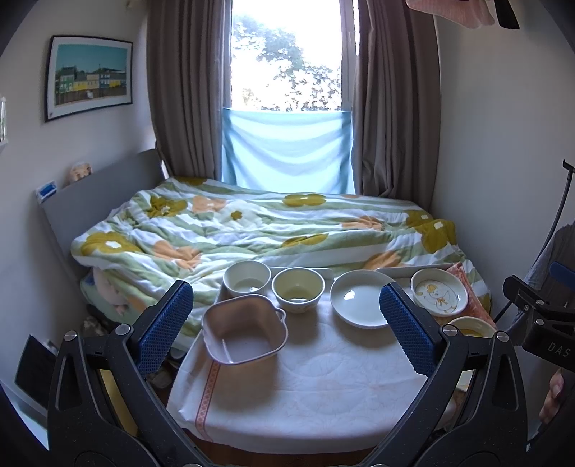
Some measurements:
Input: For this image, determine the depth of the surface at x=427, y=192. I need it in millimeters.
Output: Around 1349 millimeters.
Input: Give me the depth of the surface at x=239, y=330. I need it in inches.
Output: Approximately 16.0 inches.
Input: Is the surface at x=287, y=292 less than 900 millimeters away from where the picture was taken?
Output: Yes.
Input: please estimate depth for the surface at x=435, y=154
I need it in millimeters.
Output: Depth: 1236 millimeters.
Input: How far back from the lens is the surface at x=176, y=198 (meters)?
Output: Roughly 1.273 meters.
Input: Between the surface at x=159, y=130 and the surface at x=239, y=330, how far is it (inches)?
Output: That's roughly 61.1 inches.
